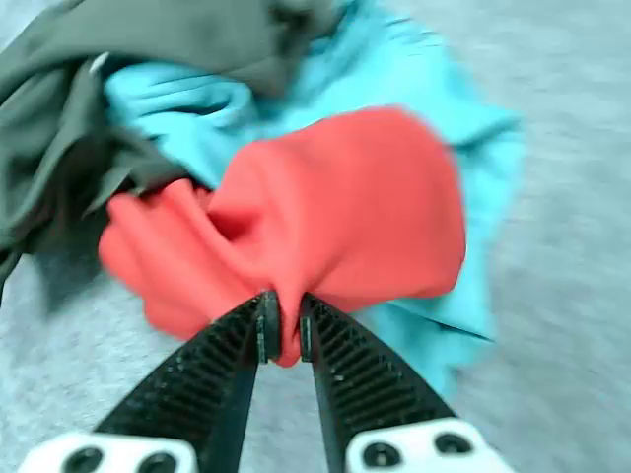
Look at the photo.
depth at the surface at (442,363): 223mm
the red shirt at (335,218) to the dark grey shirt at (149,40) dist: 132mm
the red shirt at (335,218) z distance from camera: 155mm
the dark grey shirt at (149,40) distance to camera: 211mm
the surface at (261,337)-the turquoise shirt at (394,59) closer to camera: The surface at (261,337)
spatial distance the turquoise shirt at (394,59) to the surface at (625,197): 164mm
real distance the surface at (442,363) to the surface at (456,78): 155mm
the surface at (263,132) z-depth: 247mm
